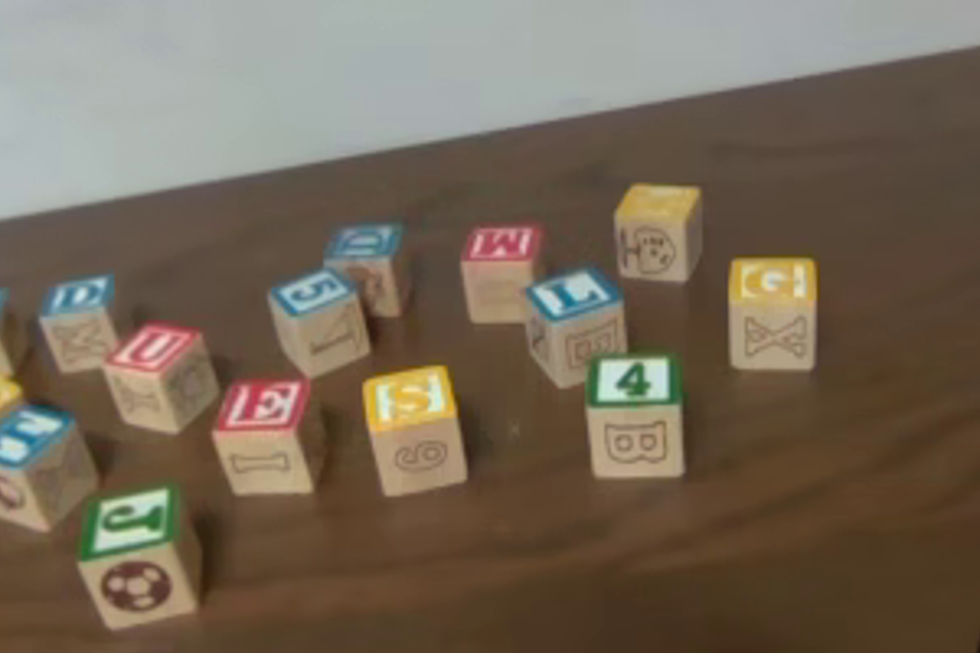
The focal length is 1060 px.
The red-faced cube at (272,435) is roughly 3.6 cm across.
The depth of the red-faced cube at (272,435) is 36.3 cm.
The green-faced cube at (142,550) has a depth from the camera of 32.3 cm.
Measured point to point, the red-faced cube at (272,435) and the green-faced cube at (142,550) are 6.1 cm apart.
